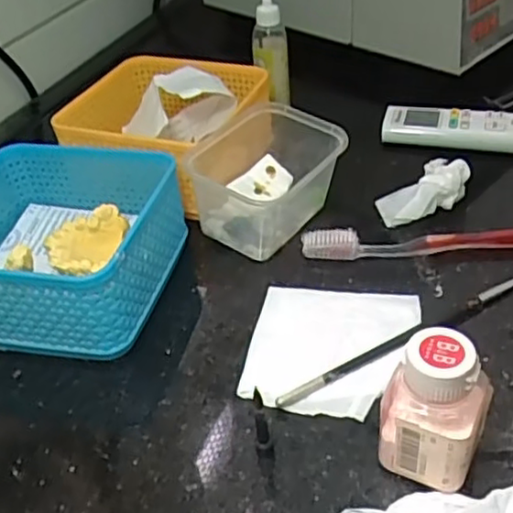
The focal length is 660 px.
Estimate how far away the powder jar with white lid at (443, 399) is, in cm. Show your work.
Endpoints: (460, 331), (408, 479)
Physical size ≈ 7.0 cm
Size in pixels = √((460 − 408)² + (479 − 331)²) = 157 px
Depth = focal length × physical size / size in pixels = 660 × 7.0 / 157 = 29.4 cm
